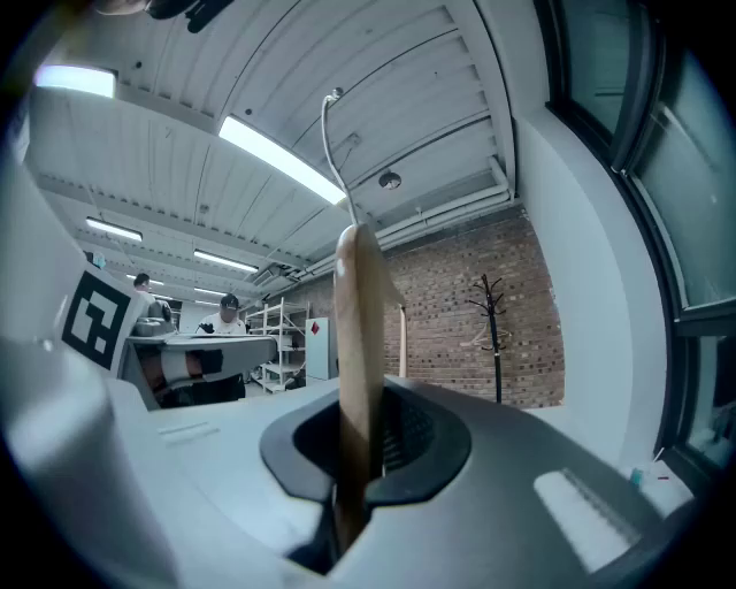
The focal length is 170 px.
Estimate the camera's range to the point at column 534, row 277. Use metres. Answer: I'd say 1.292 m.
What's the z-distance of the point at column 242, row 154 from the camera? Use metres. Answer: 1.036 m or so.
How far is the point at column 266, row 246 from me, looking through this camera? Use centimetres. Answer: Close to 268.2 cm.
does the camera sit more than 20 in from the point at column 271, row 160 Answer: yes
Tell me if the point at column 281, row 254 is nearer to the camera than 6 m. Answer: yes
